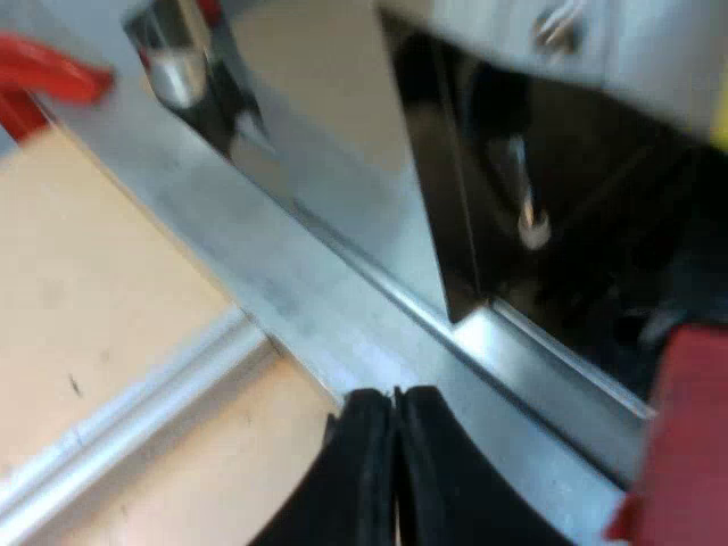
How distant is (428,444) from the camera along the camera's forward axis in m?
0.095

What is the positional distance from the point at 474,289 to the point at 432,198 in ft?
0.210

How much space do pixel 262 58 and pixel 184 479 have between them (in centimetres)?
19.9

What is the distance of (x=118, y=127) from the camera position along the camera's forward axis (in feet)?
1.331

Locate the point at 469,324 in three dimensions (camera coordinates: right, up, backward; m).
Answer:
(0.042, -0.015, -0.301)

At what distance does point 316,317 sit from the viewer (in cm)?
31.5

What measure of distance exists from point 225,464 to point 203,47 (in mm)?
233

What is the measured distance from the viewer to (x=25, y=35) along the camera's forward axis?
46.5 cm

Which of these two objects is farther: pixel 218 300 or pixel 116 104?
pixel 116 104

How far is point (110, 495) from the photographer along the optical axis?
335 millimetres

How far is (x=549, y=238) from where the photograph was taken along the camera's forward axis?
31.3 cm

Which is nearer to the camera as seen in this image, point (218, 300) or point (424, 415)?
point (424, 415)

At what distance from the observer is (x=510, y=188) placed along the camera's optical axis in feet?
0.877

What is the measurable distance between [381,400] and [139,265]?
33.0 centimetres

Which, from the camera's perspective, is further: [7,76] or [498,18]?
[7,76]

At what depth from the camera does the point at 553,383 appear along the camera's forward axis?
28.0 cm

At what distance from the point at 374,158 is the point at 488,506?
195 mm

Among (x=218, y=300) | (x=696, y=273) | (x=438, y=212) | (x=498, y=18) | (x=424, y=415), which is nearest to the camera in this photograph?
(x=424, y=415)

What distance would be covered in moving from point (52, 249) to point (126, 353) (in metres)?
0.098

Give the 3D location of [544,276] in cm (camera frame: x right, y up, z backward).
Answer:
(7.5, 0.6, -30.4)

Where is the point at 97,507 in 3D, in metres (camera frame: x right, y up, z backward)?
(-0.132, -0.104, -0.334)

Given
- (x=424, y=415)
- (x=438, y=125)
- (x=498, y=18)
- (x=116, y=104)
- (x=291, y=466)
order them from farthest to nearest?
1. (x=116, y=104)
2. (x=291, y=466)
3. (x=438, y=125)
4. (x=498, y=18)
5. (x=424, y=415)

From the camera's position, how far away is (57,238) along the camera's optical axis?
1.404ft
